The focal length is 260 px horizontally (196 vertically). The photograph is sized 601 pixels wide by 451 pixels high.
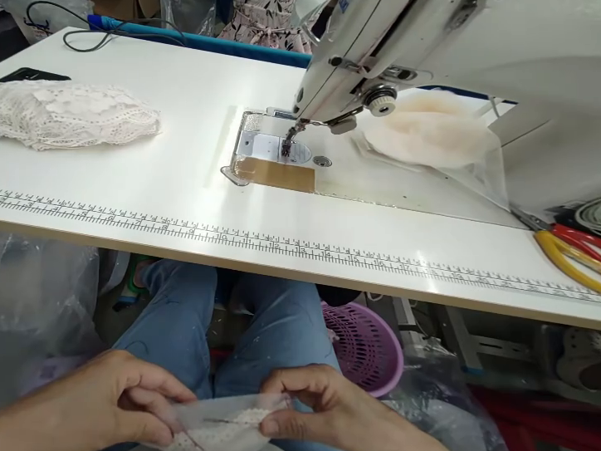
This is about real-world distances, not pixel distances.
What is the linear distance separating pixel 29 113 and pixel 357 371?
114.4 centimetres

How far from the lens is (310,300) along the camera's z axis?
1.522ft

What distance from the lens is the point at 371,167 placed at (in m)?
0.380

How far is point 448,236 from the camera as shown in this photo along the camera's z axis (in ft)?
1.178

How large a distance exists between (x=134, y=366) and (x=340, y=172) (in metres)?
0.336

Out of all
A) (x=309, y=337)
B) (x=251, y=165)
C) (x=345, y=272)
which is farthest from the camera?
(x=309, y=337)

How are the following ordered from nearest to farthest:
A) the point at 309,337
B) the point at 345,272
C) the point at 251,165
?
the point at 345,272 → the point at 251,165 → the point at 309,337

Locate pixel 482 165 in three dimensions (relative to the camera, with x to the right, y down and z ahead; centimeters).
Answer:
(22.1, -10.7, 43.0)

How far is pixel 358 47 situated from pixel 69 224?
29.5 cm

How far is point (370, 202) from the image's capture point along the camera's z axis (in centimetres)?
34.6

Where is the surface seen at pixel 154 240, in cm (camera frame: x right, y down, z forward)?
(-12.6, 2.0, 20.7)

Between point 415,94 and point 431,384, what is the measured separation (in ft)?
3.383

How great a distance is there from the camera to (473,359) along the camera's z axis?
1.213m

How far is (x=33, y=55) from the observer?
0.828 ft

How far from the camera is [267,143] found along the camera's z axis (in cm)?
33.7

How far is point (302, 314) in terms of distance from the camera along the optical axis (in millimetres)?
446

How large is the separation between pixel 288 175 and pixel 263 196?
5.8 cm

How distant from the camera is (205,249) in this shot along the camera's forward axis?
0.225m

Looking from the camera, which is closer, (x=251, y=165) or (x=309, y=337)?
(x=251, y=165)

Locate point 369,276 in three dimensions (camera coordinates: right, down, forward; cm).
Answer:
(5.6, 6.1, 28.0)

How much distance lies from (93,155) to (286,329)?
0.423 metres
